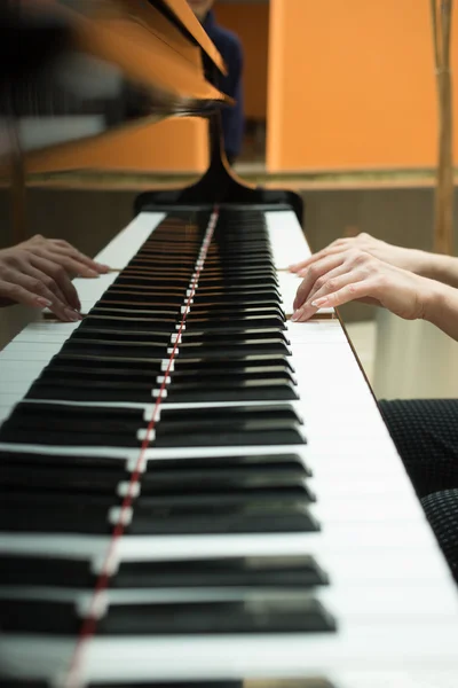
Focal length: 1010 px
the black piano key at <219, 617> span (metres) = 0.092
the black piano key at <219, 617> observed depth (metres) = 0.408
